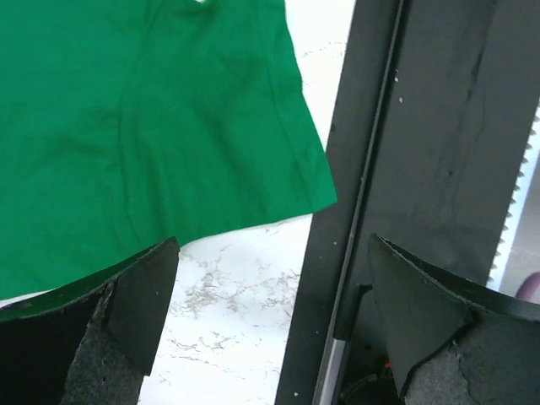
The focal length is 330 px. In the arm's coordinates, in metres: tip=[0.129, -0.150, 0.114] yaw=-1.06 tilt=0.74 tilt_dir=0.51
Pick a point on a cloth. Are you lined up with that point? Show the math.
Cloth: pixel (156, 122)
Going straight down, the gripper lands at: (272, 210)
Error right in the picture ≈ -0.084 m
Error up in the picture ≈ 0.065 m
Picture right, in the arm's axes = (cos(yaw), sin(yaw)) = (cos(-1.06), sin(-1.06)) = (0.489, -0.872)
Picture up, in the arm's axes = (-sin(yaw), cos(yaw)) = (0.872, 0.489)
Move = error right · picture right + error up · picture up = -0.084 · (0.489, -0.872) + 0.065 · (0.872, 0.489) = (0.016, 0.105) m
New position = tip + move = (0.129, -0.150) + (0.016, 0.105) = (0.145, -0.045) m
Distance to move = √(0.016² + 0.105²) = 0.106 m
Lined up (within 0.02 m)? 0.106 ≥ 0.02, so no
